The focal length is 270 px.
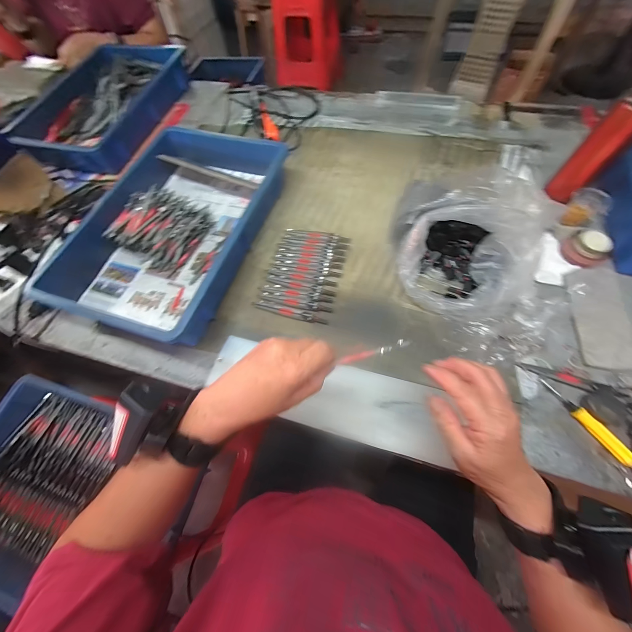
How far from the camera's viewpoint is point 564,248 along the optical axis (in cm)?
44.9

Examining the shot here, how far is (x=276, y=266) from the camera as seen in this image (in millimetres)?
488

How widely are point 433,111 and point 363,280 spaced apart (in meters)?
0.50

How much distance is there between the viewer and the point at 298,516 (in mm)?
317

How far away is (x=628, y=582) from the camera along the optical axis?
0.598 ft

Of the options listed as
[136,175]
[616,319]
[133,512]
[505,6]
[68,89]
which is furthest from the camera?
[505,6]

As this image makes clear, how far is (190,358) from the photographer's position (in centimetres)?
42.4

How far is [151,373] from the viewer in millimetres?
418

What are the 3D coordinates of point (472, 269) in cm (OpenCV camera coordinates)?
(25.4, -7.6, 43.4)

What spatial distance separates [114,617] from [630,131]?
2.553 feet

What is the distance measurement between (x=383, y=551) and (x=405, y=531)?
0.08 meters

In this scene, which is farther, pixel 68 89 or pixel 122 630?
pixel 68 89

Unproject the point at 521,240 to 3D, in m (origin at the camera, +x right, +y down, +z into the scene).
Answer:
(0.301, -0.111, 0.392)

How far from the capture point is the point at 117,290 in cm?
48.7

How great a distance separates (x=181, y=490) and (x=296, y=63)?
7.331ft

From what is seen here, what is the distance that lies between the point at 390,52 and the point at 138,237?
2.42 m

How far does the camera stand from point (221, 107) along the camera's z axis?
28.10 inches

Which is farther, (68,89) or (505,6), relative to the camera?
(505,6)

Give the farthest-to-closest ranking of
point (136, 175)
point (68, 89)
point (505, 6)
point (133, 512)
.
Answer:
point (505, 6), point (68, 89), point (136, 175), point (133, 512)

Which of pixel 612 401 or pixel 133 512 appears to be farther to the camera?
pixel 612 401

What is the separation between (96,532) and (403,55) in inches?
109.47

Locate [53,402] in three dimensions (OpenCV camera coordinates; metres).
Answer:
(-0.547, 0.181, 0.558)

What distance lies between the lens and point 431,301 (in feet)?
1.34
